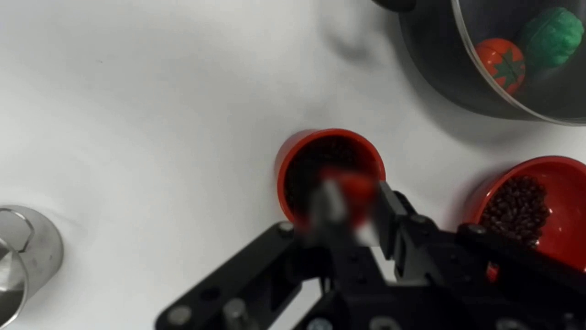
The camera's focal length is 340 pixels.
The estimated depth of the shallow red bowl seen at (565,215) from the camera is 399 mm.
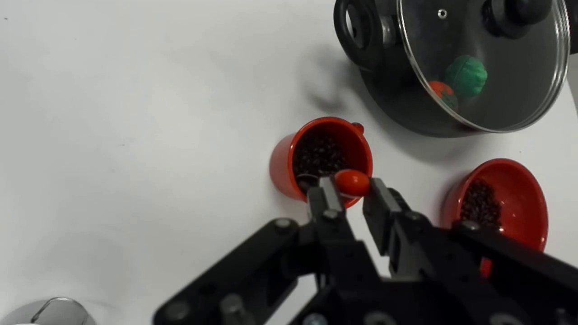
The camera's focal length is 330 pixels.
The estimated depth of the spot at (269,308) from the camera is 112 mm.
